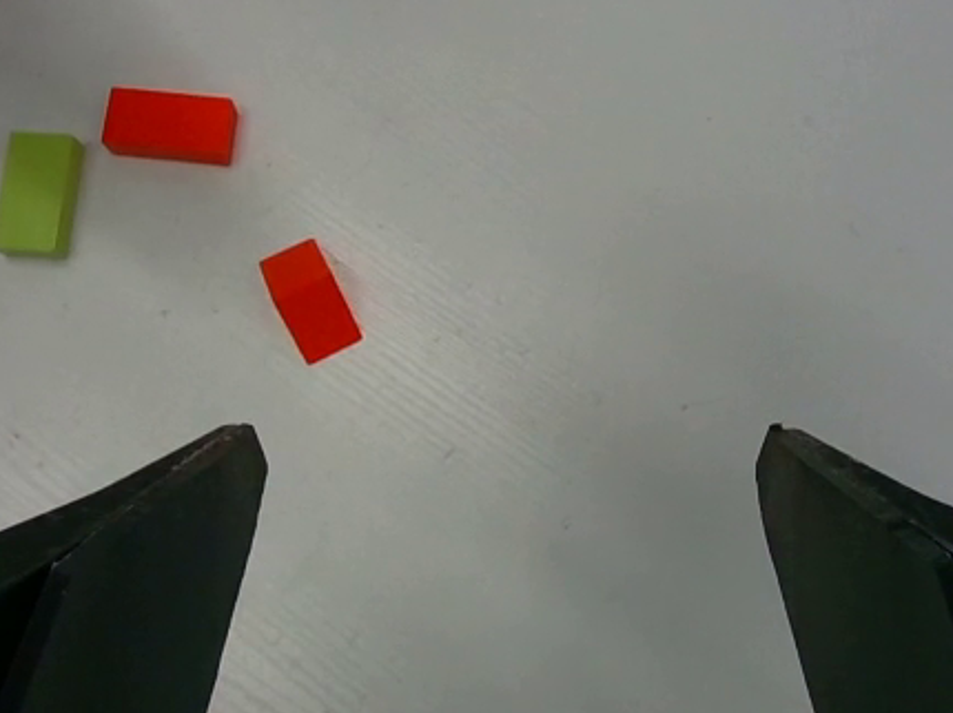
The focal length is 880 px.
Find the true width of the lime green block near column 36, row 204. 28 mm
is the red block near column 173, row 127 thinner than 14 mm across no
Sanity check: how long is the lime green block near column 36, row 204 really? 49 mm
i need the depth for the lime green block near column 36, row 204 344 mm
